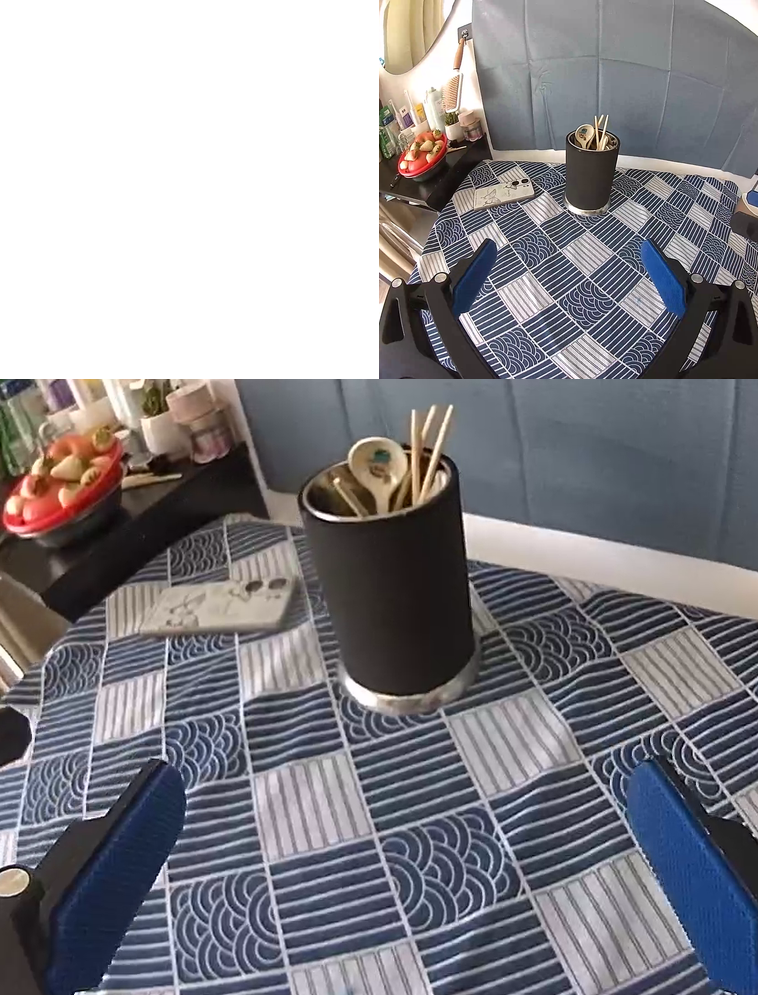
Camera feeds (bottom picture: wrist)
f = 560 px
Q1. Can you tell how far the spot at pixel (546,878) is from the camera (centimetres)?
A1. Approx. 30.9 cm

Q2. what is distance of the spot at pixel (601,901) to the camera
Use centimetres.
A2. Approx. 29.0 cm

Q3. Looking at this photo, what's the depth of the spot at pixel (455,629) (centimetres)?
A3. Approx. 39.1 cm

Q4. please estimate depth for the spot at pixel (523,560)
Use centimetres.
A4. Approx. 53.0 cm

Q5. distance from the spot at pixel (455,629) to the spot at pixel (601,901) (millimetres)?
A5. Approx. 208 mm

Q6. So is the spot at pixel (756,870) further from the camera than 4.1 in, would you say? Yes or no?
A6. No

